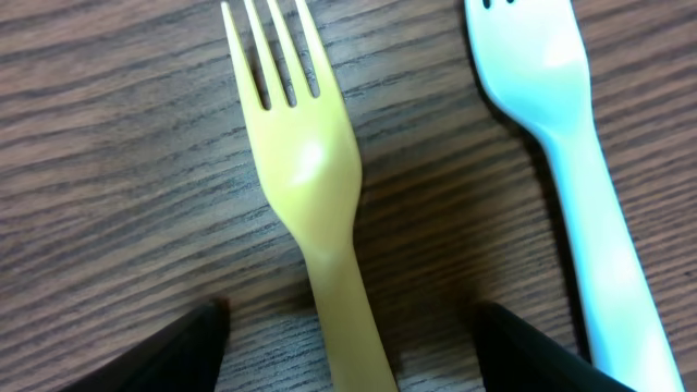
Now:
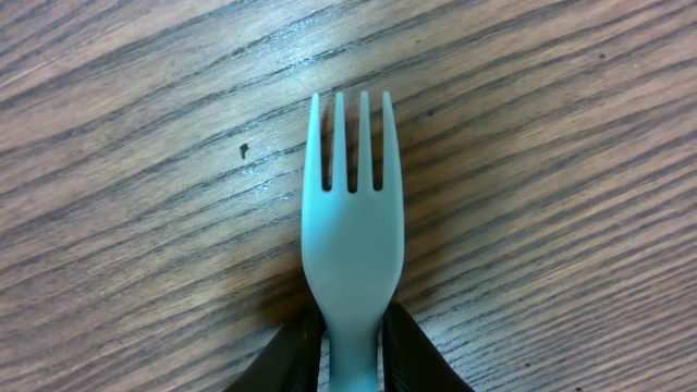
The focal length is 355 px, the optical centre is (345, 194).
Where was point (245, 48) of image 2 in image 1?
out of view
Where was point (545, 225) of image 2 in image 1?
[669, 80]
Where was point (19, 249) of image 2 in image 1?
[127, 53]
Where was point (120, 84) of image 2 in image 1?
out of view
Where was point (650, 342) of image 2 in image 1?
out of view
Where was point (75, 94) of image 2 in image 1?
out of view
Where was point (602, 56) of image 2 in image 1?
out of view
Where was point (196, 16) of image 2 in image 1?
out of view
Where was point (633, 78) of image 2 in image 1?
out of view
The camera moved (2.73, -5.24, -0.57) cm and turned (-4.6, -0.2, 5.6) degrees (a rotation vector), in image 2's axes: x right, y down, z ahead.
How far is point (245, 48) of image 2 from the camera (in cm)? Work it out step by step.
Same point in image 1: out of view, so can't triangulate
Depth by eye: about 8.3 cm
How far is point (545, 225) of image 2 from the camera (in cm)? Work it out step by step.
Same point in image 1: (669, 80)
Lens distortion: small
Without the rotation = (669, 80) rotated by (4.6, 0.2, -5.6) degrees = (668, 14)
Shift in y = 14 - 225 = -211 px
Pixels from centre = 14 - 194 = -180 px
Depth = (focal length * move down - pixels from centre * move ahead) / shift = (355 * (-5.24) - (-180) * (-0.57)) / (-211) = (-1860.2 - 102.6) / (-211) = -1962.8 / (-211) = 9.3 cm
